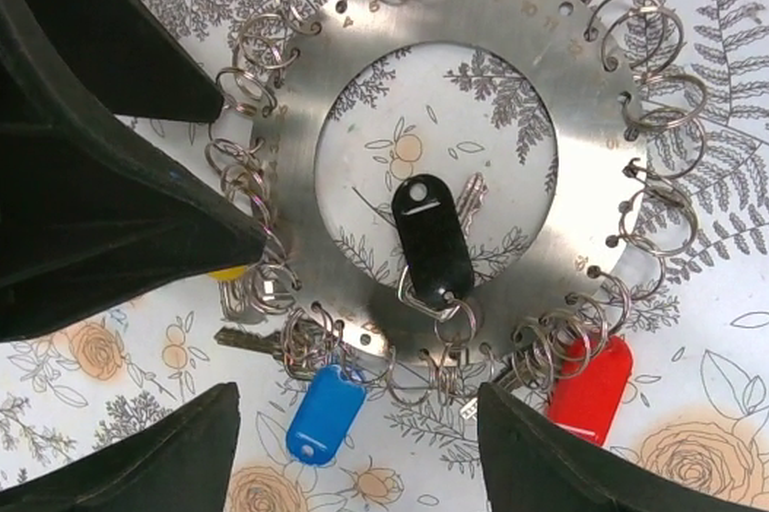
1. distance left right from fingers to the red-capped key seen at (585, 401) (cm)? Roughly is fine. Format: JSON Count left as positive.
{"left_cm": -8}
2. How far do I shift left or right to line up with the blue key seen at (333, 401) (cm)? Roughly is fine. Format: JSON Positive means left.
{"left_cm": 1}
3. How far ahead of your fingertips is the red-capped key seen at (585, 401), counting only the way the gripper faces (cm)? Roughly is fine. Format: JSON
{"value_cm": 3}
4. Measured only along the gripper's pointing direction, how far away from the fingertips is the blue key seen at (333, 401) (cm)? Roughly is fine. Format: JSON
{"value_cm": 4}
